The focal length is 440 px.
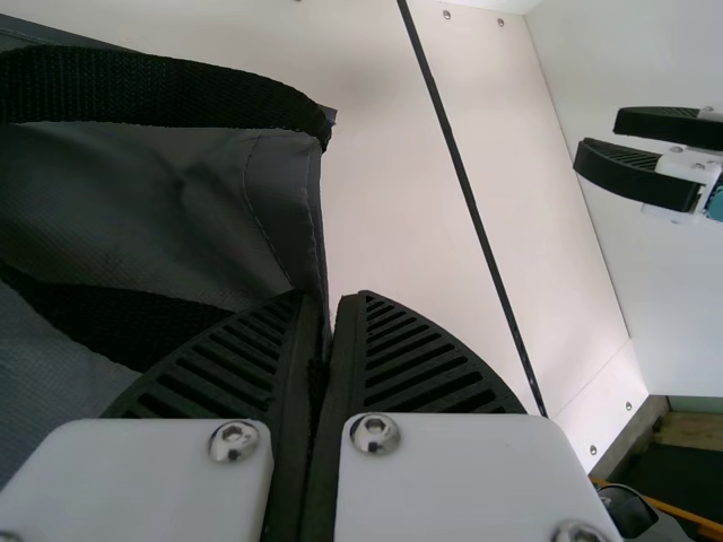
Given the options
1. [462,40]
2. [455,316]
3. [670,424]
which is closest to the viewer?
[455,316]

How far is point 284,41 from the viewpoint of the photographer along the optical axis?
0.45m

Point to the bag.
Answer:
(214, 202)

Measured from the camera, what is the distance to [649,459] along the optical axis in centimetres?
198.3

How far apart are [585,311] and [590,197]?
0.21 metres

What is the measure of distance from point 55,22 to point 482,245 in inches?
19.25

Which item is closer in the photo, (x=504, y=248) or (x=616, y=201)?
(x=504, y=248)

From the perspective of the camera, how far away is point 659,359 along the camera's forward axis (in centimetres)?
75.4

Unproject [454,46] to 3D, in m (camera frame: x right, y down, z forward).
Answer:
(0.132, -0.309, 0.622)

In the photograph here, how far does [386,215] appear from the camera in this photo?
490 millimetres

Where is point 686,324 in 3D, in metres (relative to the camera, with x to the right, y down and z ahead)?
(0.528, 0.099, 0.710)

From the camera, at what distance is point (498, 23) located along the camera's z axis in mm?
706

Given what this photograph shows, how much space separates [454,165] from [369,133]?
0.14m

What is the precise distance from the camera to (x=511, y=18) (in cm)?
73.1

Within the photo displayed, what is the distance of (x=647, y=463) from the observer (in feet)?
6.43

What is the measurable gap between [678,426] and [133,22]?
2.67m

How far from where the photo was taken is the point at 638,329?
2.506ft

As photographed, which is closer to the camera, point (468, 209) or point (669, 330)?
point (468, 209)
